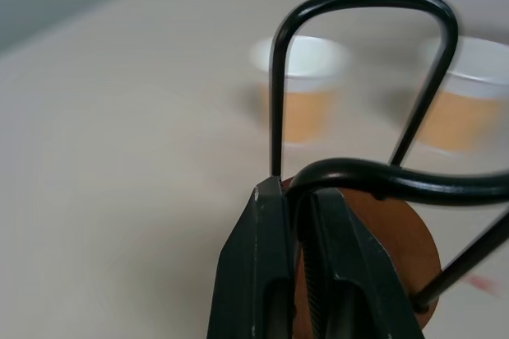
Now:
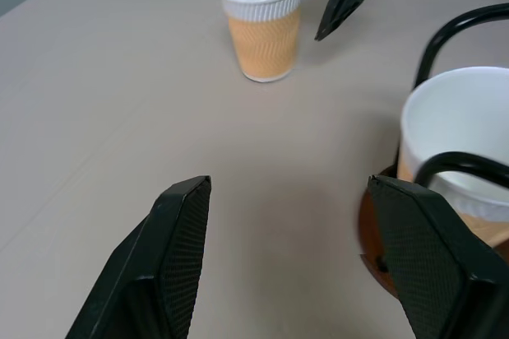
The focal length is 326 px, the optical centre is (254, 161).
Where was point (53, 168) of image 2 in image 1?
[71, 244]
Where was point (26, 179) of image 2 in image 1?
[36, 260]
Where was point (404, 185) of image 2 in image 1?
on the gripper
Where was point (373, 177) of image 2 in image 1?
on the gripper
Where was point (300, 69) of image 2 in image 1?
[326, 134]
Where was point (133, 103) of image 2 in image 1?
[157, 168]
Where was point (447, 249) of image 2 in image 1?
on the gripper
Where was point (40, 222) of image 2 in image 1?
[64, 314]
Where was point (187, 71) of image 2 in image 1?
[211, 136]
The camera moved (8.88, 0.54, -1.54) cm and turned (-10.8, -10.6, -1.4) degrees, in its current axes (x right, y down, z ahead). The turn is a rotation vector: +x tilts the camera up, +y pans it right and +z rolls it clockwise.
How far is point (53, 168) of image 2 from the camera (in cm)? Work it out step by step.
In image 1: (71, 244)
Lens distortion: small
Without the rotation = (71, 244) rotated by (10.8, 10.6, 1.4) degrees = (146, 173)
Disparity in x = 146 - 53 = 93 px
Pixels from centre = 146 - 254 = -108 px
Depth = (focal length · move right - pixels from centre · move ahead) / disparity = (326 · 8.88 - (-108) · (-1.54)) / 93 = (2894.88 - 166.32) / 93 = 2728.56 / 93 = 29.3 cm
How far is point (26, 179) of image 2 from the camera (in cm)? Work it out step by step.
In image 1: (36, 260)
Lens distortion: small
Without the rotation = (36, 260) rotated by (10.8, 10.6, 1.4) degrees = (119, 186)
Disparity in x = 119 - 26 = 93 px
Pixels from centre = 119 - 254 = -135 px
Depth = (focal length · move right - pixels from centre · move ahead) / disparity = (326 · 8.88 - (-135) · (-1.54)) / 93 = (2894.88 - 207.9) / 93 = 2686.98 / 93 = 28.9 cm
